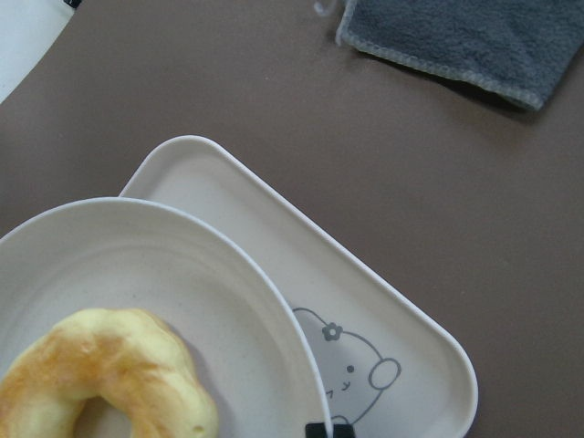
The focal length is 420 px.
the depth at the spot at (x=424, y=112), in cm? roughly 22 cm
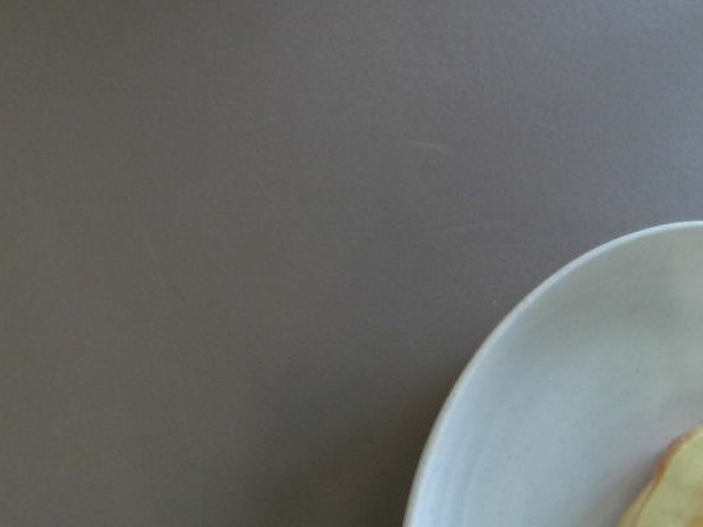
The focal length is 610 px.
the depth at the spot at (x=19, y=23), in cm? roughly 17 cm
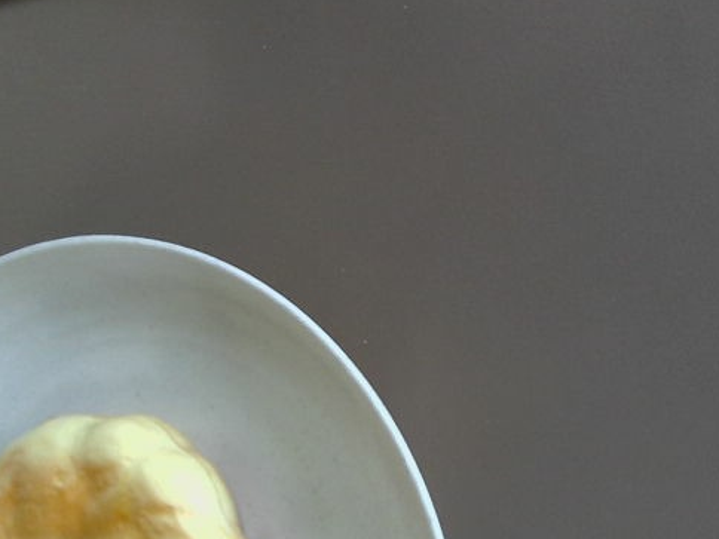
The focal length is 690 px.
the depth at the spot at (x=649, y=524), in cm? roughly 26 cm
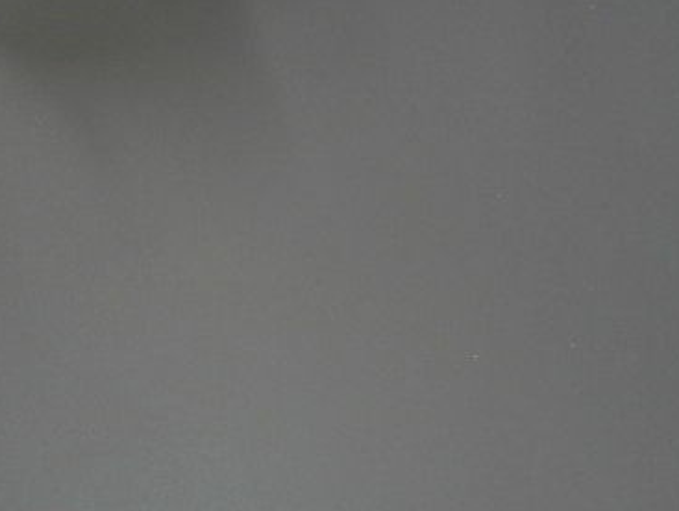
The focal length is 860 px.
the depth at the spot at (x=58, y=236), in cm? roughly 37 cm
